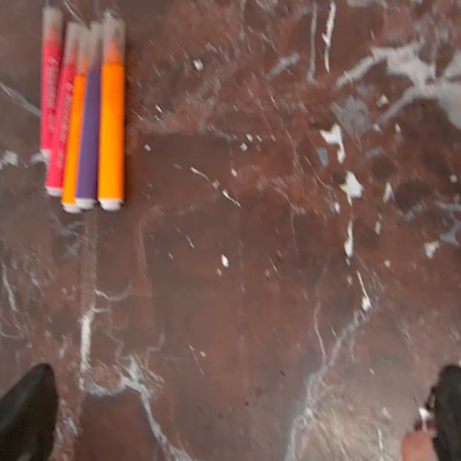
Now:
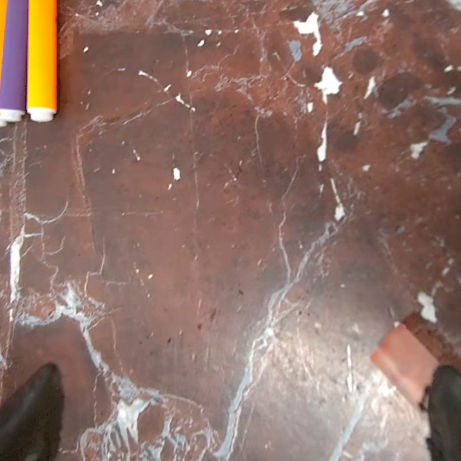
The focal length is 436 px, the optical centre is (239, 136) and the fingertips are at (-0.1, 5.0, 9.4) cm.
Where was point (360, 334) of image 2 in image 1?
[389, 418]
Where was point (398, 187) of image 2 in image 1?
[416, 283]
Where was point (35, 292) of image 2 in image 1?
[102, 363]
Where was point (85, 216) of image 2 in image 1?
[146, 295]
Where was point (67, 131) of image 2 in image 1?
[131, 218]
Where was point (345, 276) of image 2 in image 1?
[373, 363]
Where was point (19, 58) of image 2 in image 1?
[92, 155]
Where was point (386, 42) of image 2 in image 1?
[399, 153]
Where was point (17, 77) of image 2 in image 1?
[90, 171]
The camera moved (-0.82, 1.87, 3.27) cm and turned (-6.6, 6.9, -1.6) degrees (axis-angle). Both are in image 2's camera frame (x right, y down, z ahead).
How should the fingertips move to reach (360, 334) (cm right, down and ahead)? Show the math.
Match in image 1: (389, 418)
Lens distortion: small
With the camera's turn undone = (389, 418) rotated by (6.6, -6.9, 1.6) degrees = (318, 347)
Disparity in x = 318 − 360 = -42 px
Pixels from centre = 318 − 239 = 79 px
Depth = (focal length × move right − pixels from centre × move ahead) / disparity = (436 × (-0.82) − 79 × 3.27) / (-42) = (-357.52 − 258.33) / (-42) = -615.85 / (-42) = 14.7 cm
Right of the camera ≈ 4.1 cm
Down from the camera ≈ 6.3 cm
Offset = (right, down, depth) − fingertips = (4.1, 6.3, 14.7) − (-0.1, 5.0, 9.4) = (4.2, 1.3, 5.3) cm
Between the fingers? no
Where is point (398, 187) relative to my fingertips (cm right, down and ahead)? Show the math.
Match in image 1: (416, 283)
Lens distortion: small
With the camera's turn undone = (416, 283) rotated by (6.6, -6.9, 1.6) degrees = (350, 228)
Disparity in x = 350 − 398 = -48 px
Pixels from centre = 350 − 239 = 111 px
Depth = (focal length × move right − pixels from centre × move ahead) / disparity = (436 × (-0.82) − 111 × 3.27) / (-48) = (-357.52 − 362.97) / (-48) = -720.49 / (-48) = 15.0 cm
Right of the camera = (x − centre x) × depth / focal length = (398 − 239) × 15.0 / 436 = 5.5 cm
Down from the camera = (y − centre y) × depth / focal length = (187 − 136) × 15.0 / 436 = 1.8 cm
Offset = (right, down, depth) − fingertips = (5.5, 1.8, 15.0) − (-0.1, 5.0, 9.4) = (5.6, -3.2, 5.6) cm
Between the fingers? no
